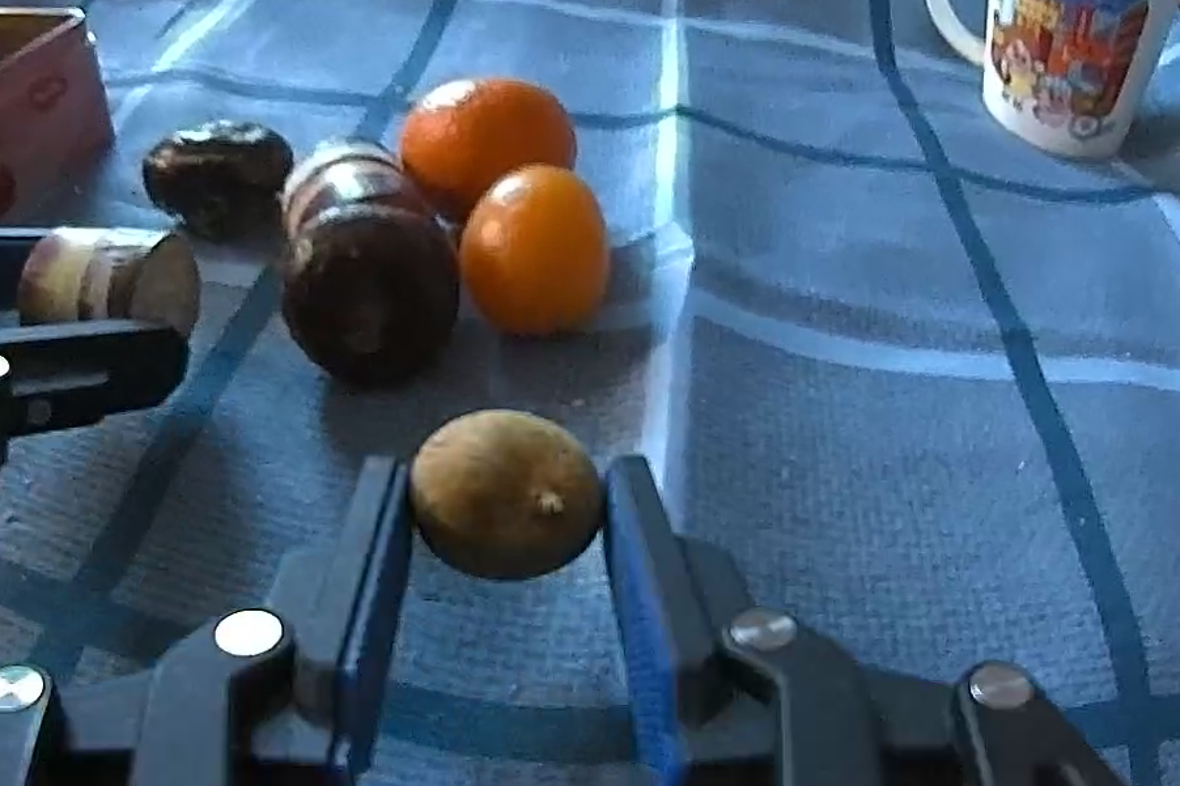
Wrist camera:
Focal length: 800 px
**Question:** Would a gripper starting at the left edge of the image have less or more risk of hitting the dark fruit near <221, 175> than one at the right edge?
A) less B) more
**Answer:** B)

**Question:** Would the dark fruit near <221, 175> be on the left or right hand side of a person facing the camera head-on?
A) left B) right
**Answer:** B)

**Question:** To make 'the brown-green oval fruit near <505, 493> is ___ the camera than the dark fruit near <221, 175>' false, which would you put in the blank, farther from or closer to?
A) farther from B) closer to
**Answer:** A)

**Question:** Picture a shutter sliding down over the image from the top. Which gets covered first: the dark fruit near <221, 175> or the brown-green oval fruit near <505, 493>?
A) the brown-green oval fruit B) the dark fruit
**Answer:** B)

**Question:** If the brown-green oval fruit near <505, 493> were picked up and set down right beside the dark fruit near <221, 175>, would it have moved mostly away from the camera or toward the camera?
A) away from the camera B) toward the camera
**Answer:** A)

